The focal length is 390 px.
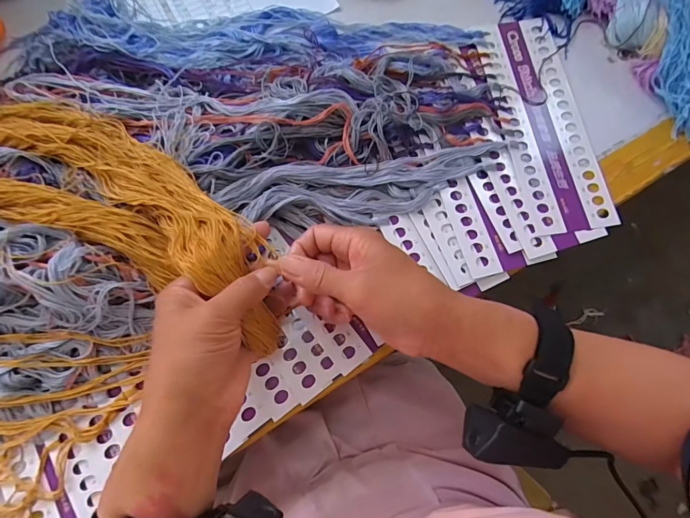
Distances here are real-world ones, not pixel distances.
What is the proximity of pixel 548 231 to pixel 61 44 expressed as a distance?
500 millimetres

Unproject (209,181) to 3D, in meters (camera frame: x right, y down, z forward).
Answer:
(-0.116, -0.066, 0.336)

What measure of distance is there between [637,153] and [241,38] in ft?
1.362

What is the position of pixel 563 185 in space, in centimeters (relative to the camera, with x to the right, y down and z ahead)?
(21.1, -7.1, 37.8)

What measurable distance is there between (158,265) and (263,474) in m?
0.230

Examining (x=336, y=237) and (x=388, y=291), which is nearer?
(x=388, y=291)

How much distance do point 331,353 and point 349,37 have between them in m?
0.326

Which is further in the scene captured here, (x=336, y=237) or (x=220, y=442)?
(x=336, y=237)

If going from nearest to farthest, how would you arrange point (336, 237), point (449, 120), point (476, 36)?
point (336, 237), point (449, 120), point (476, 36)

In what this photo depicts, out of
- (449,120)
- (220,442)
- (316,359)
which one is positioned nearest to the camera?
(220,442)

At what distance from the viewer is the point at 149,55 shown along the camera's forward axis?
14.96 inches

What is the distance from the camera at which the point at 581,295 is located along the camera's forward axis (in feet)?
3.466

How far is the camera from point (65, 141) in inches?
12.94

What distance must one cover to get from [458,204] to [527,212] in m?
0.066

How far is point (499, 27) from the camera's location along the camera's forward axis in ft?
1.408

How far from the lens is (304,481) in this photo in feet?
1.241

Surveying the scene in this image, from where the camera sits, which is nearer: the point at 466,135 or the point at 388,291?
the point at 388,291

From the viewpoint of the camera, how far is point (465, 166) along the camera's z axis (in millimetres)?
374

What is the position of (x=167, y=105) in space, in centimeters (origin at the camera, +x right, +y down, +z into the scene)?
(-16.3, -14.1, 36.3)

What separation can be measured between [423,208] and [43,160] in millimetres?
335

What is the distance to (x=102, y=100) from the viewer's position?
361 mm

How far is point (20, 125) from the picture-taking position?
0.336m

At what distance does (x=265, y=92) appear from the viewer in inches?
14.83
